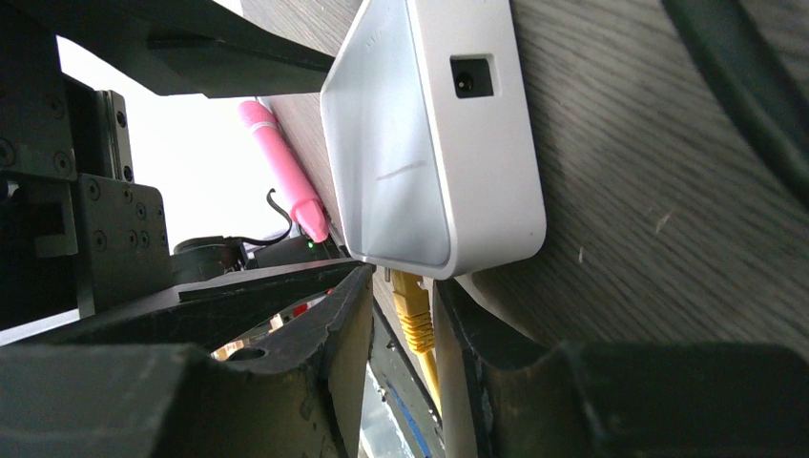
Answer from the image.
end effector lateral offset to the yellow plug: 0.2 inches to the right
